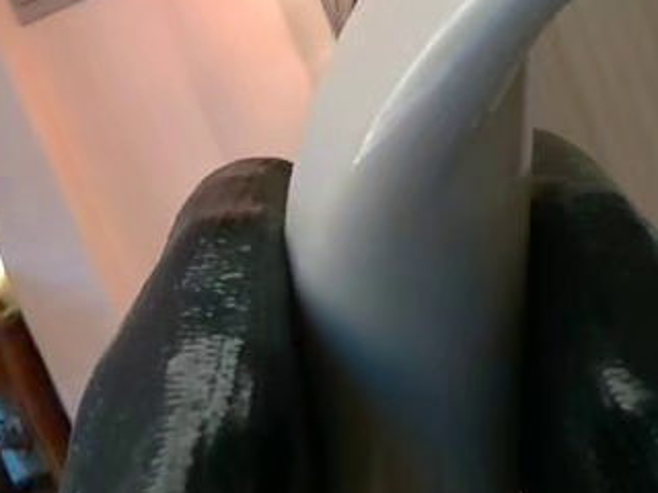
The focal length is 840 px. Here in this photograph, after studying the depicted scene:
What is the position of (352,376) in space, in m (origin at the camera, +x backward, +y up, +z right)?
(-0.068, -0.010, 0.002)

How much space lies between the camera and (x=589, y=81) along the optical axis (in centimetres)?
92.5

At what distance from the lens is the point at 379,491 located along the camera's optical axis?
0.073 metres

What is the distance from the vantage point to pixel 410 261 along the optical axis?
63mm

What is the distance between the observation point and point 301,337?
0.227 ft

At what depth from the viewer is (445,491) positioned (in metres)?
0.073

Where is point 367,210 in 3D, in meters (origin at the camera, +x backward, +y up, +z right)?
(-0.063, 0.003, 0.003)

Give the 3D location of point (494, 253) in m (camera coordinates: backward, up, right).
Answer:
(-0.063, 0.000, 0.012)

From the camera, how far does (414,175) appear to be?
62 millimetres

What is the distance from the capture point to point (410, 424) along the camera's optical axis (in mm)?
69

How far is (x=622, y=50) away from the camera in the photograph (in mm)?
919

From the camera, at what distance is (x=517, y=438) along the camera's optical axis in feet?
0.237
